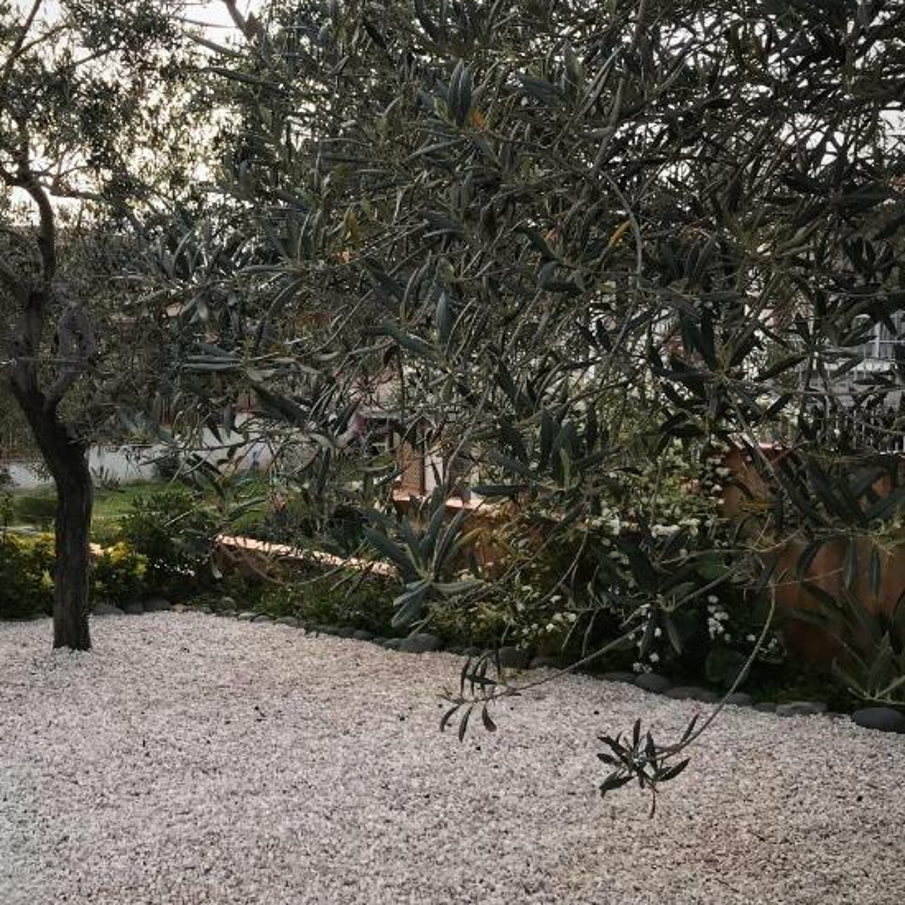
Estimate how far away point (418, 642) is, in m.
5.61
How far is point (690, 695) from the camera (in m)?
5.10
